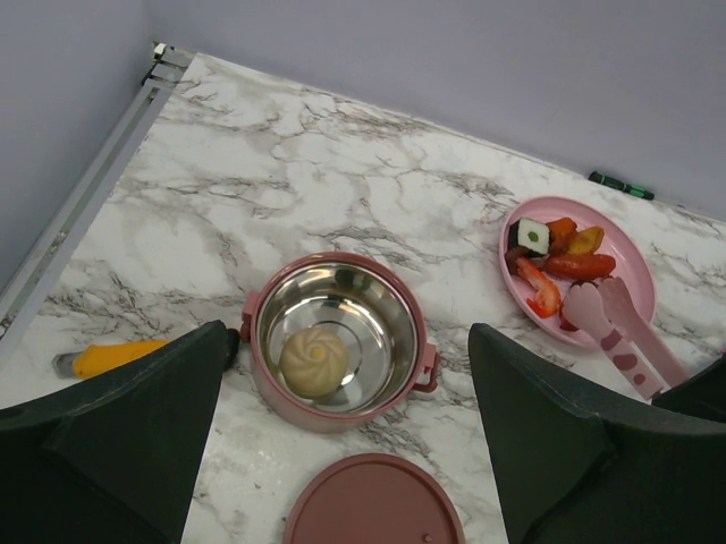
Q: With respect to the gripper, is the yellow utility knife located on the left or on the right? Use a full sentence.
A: Relative to my fingers, the yellow utility knife is on my left.
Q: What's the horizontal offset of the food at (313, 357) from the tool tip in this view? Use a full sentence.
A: Measured left/right from the fingertips, the food at (313, 357) sits 3.7 cm to the left.
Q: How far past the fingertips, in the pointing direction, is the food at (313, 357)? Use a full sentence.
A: In the pointing direction, the distance still to close between the jaws and the food at (313, 357) is 10.5 cm.
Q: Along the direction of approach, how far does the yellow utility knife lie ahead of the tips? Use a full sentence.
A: The yellow utility knife lies ahead of the gripper tips, along the gripper axis, by 9.5 cm.
